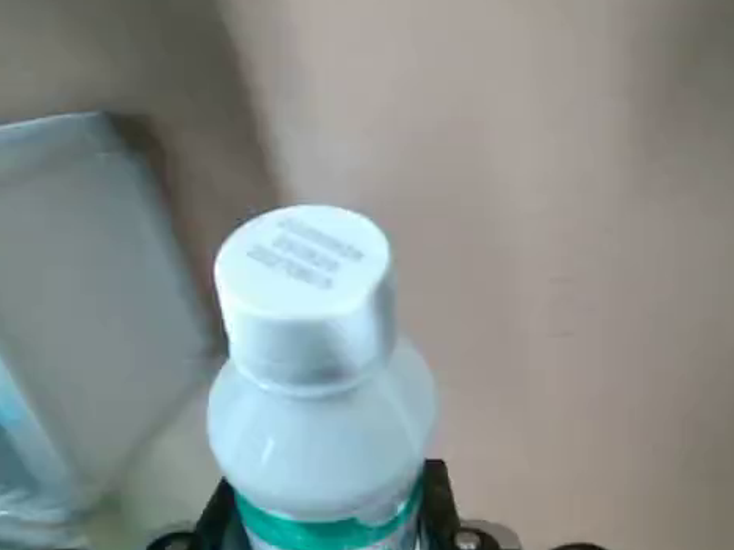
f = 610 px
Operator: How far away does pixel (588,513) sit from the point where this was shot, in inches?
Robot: approximately 12.4 in
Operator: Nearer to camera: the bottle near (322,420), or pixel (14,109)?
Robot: the bottle near (322,420)
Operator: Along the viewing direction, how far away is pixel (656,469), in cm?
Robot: approximately 28.7 cm
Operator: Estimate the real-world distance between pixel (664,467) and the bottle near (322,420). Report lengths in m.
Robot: approximately 0.244 m
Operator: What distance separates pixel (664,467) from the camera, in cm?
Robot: approximately 28.5 cm
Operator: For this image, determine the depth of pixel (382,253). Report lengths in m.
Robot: approximately 0.098 m
